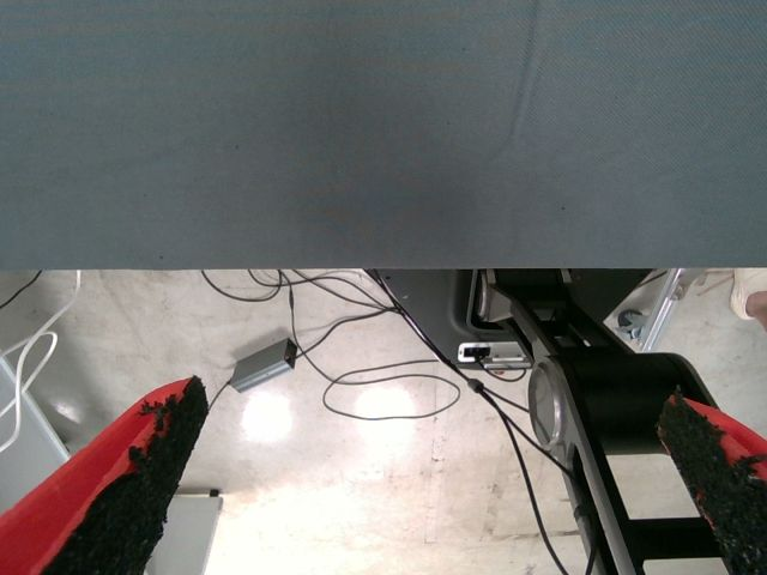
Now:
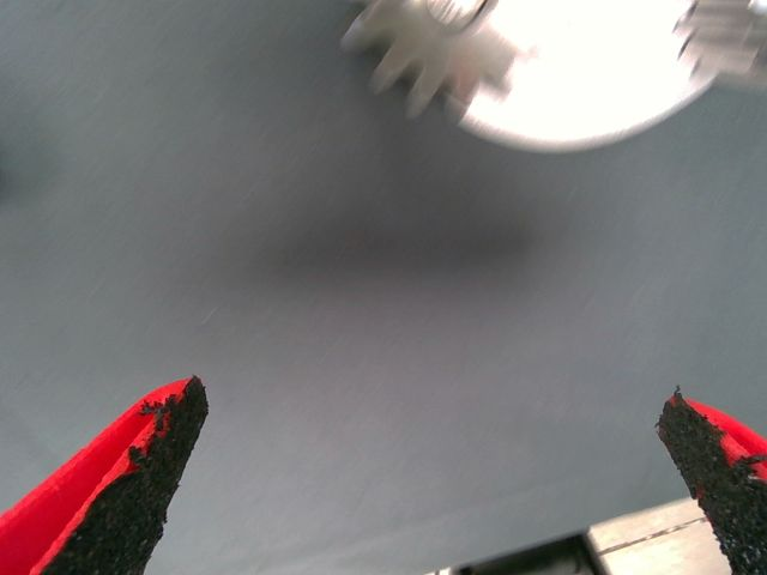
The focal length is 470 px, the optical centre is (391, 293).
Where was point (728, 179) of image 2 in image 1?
out of view
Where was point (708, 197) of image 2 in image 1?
out of view
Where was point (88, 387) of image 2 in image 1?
out of view
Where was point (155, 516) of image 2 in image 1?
on the gripper
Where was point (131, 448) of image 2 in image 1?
on the gripper
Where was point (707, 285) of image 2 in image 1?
out of view
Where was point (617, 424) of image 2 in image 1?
out of view
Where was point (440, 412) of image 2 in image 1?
out of view
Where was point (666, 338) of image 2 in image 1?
out of view
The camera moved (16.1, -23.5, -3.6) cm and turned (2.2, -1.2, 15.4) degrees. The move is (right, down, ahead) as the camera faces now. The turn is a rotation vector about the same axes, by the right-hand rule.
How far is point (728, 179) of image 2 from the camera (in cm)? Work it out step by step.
In image 1: out of view, so can't triangulate
Depth by eye ≈ 18.0 cm
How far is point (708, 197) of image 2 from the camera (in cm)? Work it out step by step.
In image 1: out of view, so can't triangulate
Depth by eye ≈ 18.3 cm
